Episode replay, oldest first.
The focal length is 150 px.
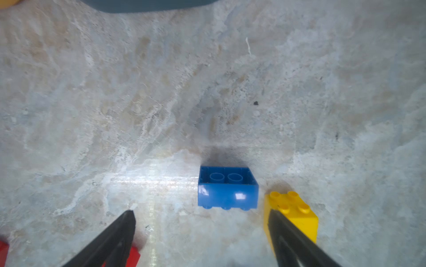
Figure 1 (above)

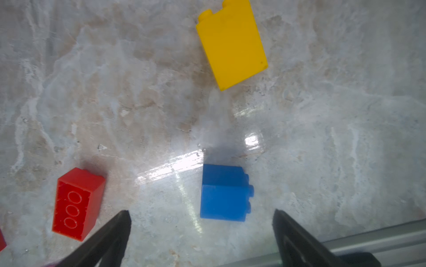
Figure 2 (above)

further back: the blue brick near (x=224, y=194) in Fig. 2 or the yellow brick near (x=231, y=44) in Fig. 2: the blue brick
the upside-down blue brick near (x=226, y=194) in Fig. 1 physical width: 4.8cm
